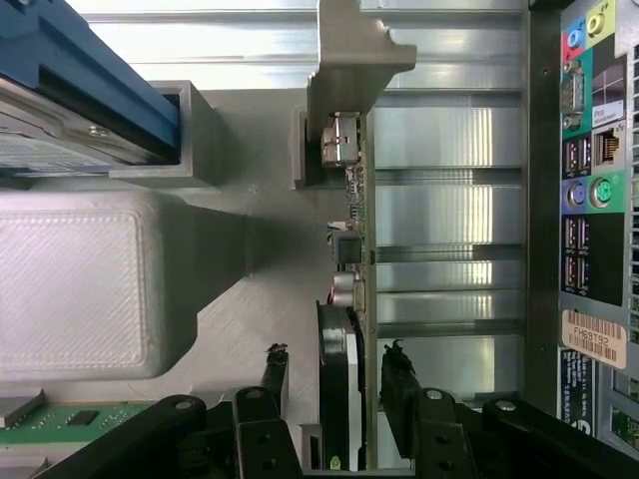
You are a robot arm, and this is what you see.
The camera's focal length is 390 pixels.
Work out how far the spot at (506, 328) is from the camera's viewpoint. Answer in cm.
20.5 cm, roughly.
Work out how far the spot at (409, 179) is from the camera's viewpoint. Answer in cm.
20.2 cm, roughly.
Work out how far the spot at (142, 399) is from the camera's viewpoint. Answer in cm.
19.6 cm, roughly.
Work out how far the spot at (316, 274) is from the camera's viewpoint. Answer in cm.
19.6 cm, roughly.
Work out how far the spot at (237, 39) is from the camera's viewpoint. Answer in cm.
19.7 cm, roughly.
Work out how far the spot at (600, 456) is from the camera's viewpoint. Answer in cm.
7.7 cm, roughly.
